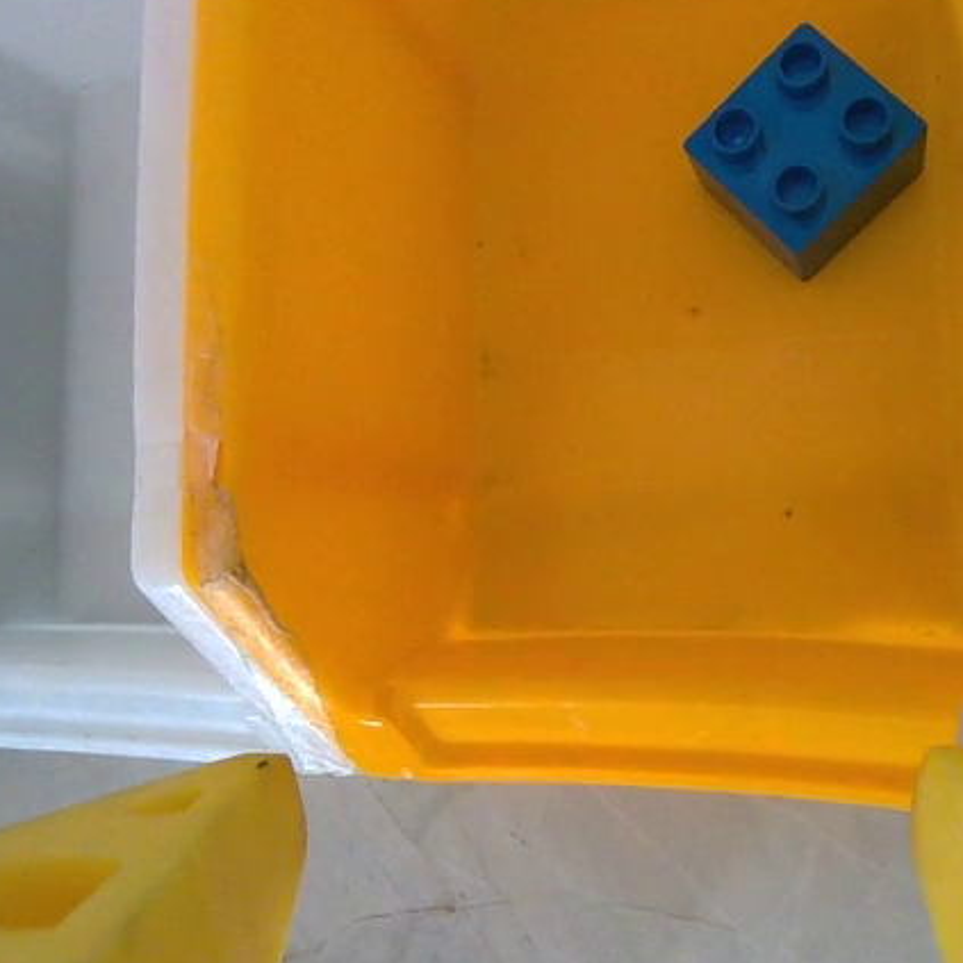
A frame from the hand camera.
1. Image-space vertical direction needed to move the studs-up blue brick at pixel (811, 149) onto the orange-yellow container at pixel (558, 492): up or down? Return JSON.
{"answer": "down"}
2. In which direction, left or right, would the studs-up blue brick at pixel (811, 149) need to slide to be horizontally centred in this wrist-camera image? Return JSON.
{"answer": "left"}
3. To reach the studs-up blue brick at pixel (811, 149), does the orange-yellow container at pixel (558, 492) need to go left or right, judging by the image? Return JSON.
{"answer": "right"}
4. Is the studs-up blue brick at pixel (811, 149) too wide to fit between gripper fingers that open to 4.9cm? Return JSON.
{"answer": false}
